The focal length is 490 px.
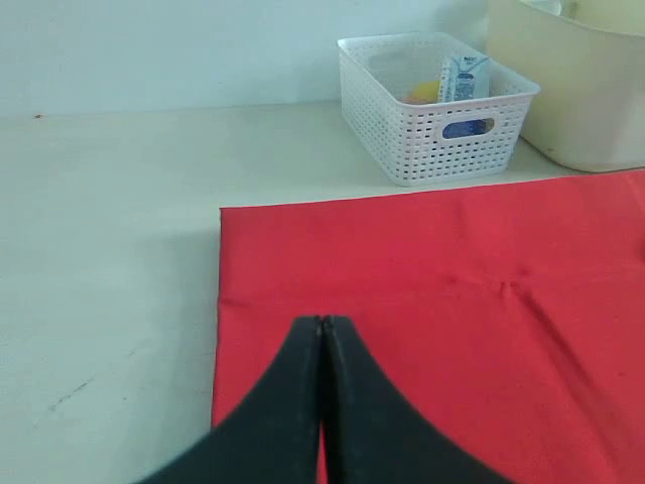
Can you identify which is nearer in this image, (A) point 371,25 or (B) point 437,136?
(B) point 437,136

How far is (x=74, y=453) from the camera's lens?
0.896 feet

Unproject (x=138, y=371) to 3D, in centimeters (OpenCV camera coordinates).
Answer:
(-11.5, 9.6, 31.7)

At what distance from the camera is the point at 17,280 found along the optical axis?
386 mm

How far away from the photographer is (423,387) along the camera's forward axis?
302 millimetres

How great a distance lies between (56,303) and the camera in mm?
366

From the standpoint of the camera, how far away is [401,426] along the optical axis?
0.238ft

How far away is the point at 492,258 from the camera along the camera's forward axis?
1.298ft

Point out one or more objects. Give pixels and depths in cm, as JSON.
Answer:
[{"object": "white lattice basket", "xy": [424, 140], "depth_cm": 46.6}, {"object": "pale table", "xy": [110, 233], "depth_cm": 43.4}, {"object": "red cloth", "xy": [432, 332], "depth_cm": 33.7}, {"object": "cream bin", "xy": [574, 102], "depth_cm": 47.9}]

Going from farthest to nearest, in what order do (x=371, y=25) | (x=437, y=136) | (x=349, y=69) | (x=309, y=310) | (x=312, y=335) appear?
(x=371, y=25)
(x=349, y=69)
(x=437, y=136)
(x=309, y=310)
(x=312, y=335)

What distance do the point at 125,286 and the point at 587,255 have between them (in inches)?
14.35

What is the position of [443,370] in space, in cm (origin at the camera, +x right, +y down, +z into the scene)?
(7.7, 9.5, 31.2)

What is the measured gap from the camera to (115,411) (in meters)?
0.29

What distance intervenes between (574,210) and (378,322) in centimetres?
22.7

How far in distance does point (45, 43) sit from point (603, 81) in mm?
595

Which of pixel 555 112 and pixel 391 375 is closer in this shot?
pixel 391 375

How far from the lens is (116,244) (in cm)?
42.2

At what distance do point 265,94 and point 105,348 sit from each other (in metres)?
0.42
